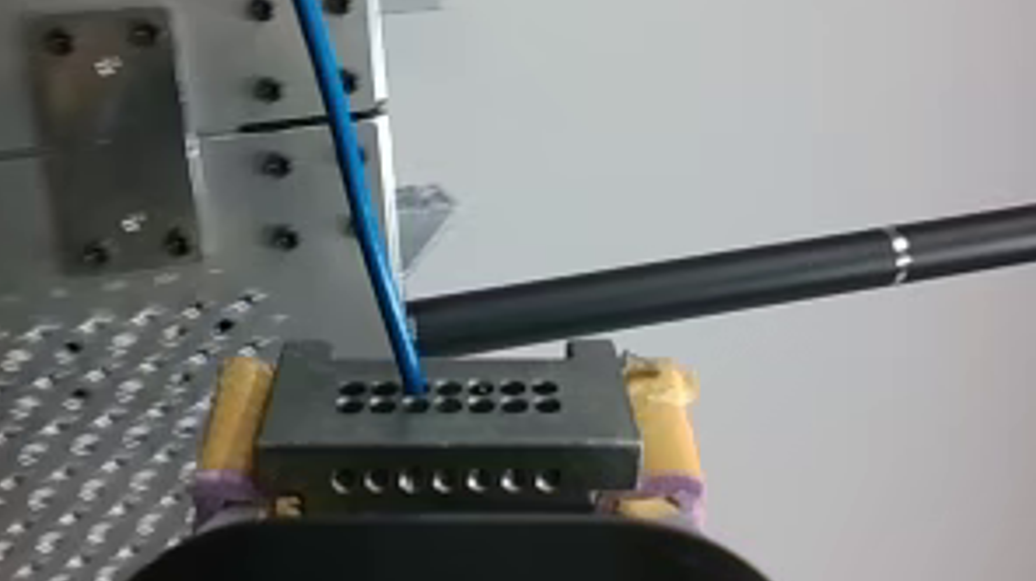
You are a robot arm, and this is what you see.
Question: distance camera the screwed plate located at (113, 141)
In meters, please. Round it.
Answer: ~0.40 meters.

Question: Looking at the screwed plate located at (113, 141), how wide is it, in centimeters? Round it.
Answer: ~5 centimeters.

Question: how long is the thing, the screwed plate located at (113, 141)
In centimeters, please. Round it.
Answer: ~10 centimeters.

